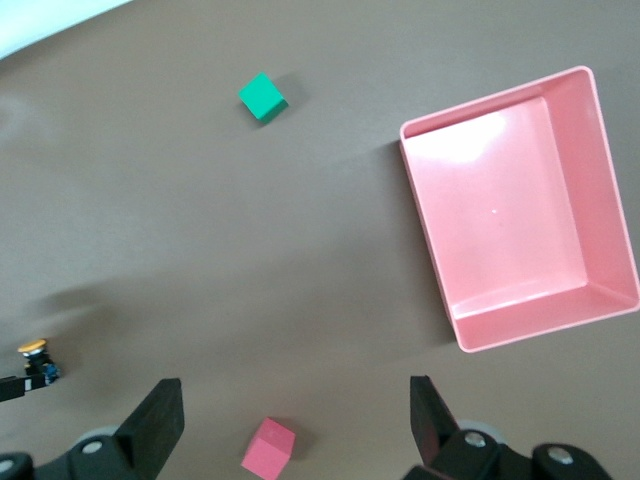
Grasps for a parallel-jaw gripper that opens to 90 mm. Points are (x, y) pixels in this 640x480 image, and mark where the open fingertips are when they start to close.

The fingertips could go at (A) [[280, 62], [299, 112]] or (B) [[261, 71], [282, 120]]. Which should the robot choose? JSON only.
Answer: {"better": "B", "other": "slips"}

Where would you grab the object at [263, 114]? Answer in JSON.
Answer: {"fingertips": [[247, 115], [283, 86]]}

